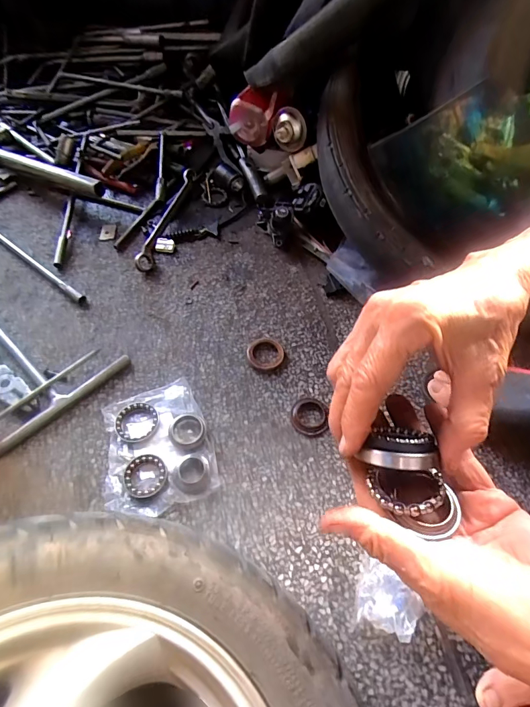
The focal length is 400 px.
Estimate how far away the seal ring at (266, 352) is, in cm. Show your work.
Opposite edges: (246, 354), (285, 354)
Physical span: about 5.0 cm
Span in the image = 285 - 246 = 39 px
Distance from the camera = focal length * physical span / span in the image = 400 * 5.0 / 39 = 51.3 cm
